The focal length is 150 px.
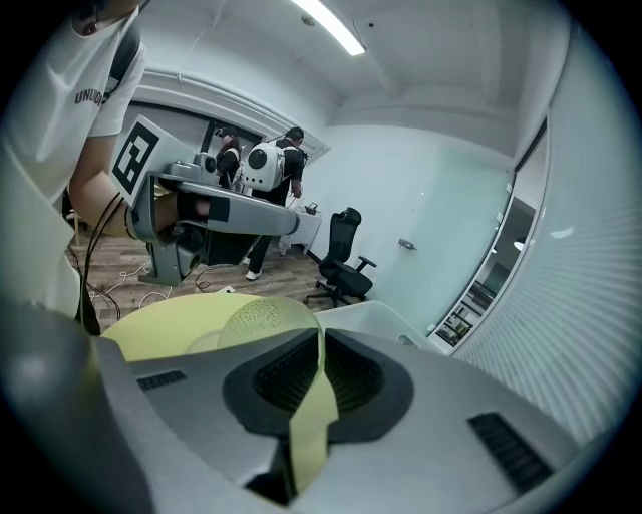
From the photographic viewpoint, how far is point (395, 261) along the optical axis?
1794 millimetres

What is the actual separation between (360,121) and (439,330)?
3.300 m

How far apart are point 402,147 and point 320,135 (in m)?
1.725

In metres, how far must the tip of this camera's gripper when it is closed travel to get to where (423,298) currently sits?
1.944

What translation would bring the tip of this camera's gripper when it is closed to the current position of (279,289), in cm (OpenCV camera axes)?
(-52.6, 40.2, 168.0)

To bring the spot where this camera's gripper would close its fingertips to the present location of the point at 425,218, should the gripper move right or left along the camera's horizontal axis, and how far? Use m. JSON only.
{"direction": "right", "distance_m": 1.210}

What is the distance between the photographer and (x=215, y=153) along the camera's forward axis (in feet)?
6.044

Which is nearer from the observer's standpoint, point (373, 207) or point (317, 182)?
point (373, 207)

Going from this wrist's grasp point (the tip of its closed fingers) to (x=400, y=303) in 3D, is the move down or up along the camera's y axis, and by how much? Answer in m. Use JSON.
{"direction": "down", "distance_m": 0.598}

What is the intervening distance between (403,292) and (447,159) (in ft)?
5.615

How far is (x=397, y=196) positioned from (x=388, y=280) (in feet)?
3.608

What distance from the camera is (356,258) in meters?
2.186

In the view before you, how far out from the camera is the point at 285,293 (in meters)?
1.769

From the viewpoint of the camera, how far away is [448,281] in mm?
1358

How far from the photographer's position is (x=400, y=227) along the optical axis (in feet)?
5.696

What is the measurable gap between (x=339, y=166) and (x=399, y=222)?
142.4 centimetres

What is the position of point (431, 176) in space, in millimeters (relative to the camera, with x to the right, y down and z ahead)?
(1293, -907, 1430)

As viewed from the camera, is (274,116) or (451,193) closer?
(451,193)

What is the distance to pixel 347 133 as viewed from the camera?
2200mm

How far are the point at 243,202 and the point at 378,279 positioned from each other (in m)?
2.055

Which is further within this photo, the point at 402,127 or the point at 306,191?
the point at 306,191

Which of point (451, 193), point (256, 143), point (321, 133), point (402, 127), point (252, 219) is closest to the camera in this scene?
point (252, 219)

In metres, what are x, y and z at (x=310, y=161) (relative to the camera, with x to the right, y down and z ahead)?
(-0.249, -1.908, 2.834)

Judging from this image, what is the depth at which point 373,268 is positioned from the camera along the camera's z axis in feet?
6.573

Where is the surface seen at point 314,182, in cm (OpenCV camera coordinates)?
(-15.6, -138.1, 277.1)

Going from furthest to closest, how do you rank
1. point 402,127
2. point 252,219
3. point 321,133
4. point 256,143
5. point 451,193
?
1. point 321,133
2. point 256,143
3. point 402,127
4. point 451,193
5. point 252,219

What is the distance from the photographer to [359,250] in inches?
84.61
